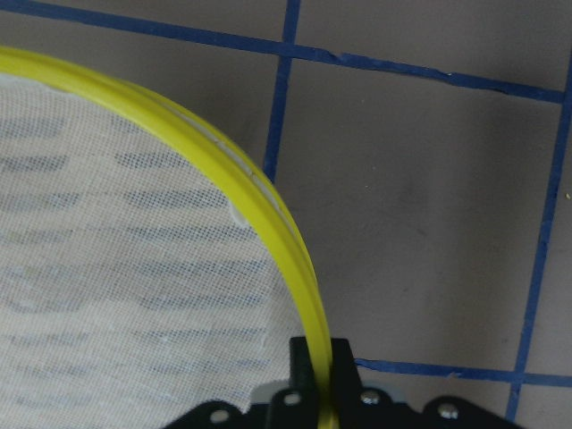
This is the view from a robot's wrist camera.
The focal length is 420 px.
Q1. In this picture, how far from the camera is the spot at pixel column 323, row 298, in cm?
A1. I'd estimate 33 centimeters.

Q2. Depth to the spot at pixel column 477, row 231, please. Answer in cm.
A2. I'd say 34 centimeters.

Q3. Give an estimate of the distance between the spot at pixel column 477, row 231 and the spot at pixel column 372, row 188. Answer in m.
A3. Looks like 0.10 meters.

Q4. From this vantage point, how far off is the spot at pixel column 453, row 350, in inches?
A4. Depth: 14 inches.

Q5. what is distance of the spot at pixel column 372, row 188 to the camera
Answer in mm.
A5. Looks like 324 millimeters.

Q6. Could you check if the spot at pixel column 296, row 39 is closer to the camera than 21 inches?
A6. yes

